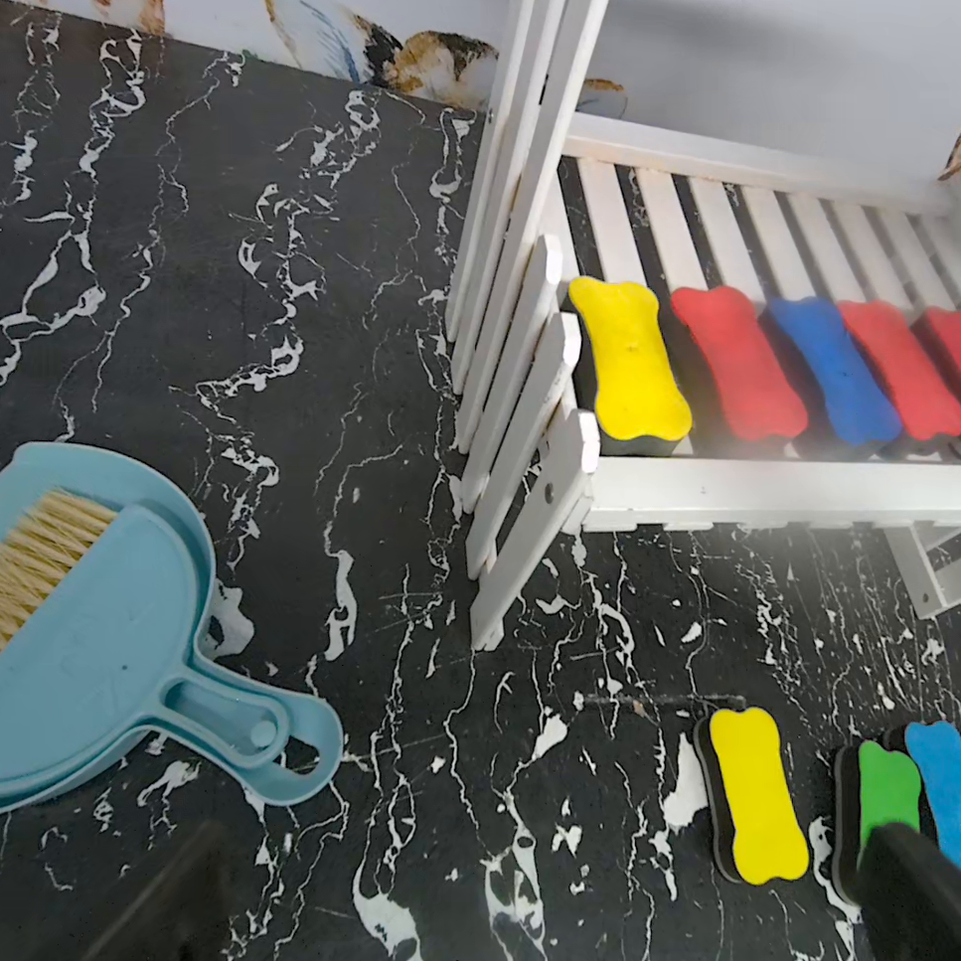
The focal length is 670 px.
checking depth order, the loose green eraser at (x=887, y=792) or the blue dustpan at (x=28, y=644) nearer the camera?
The blue dustpan
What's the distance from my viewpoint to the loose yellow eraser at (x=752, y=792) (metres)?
0.315 m
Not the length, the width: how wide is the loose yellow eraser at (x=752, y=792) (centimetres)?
3.8 cm
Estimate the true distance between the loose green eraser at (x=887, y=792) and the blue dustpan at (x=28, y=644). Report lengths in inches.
15.5 in
